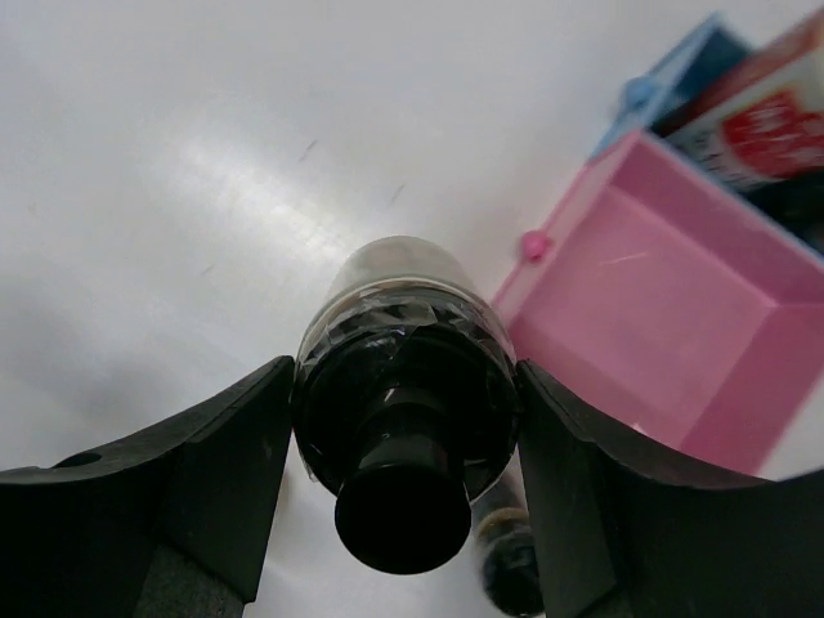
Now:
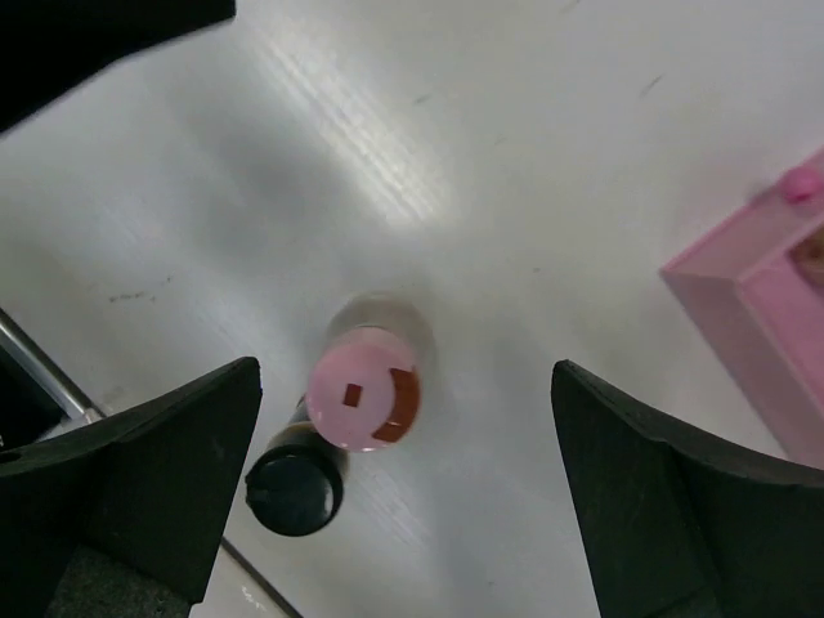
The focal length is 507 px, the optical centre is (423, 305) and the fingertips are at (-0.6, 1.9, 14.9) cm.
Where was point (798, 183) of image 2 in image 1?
[529, 247]
